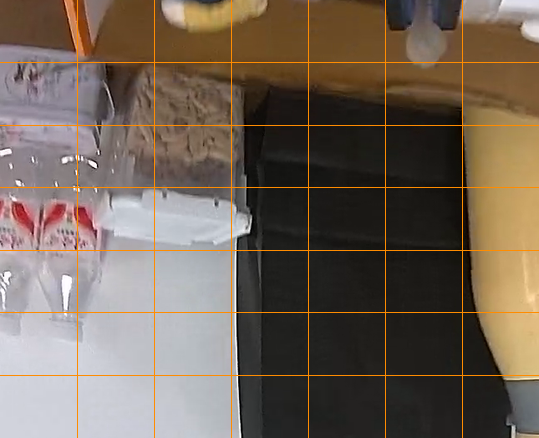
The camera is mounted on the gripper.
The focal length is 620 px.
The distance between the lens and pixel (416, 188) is 56.3 cm.
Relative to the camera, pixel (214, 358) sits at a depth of 60.4 cm.
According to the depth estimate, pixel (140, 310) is 59.9 cm from the camera.
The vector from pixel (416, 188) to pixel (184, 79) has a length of 23.2 cm.
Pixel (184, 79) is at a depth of 50.9 cm.
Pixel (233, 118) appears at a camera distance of 52.2 cm.
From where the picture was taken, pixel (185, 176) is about 49.5 cm away.
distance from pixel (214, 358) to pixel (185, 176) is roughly 20.2 cm
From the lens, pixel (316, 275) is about 52.4 cm away.
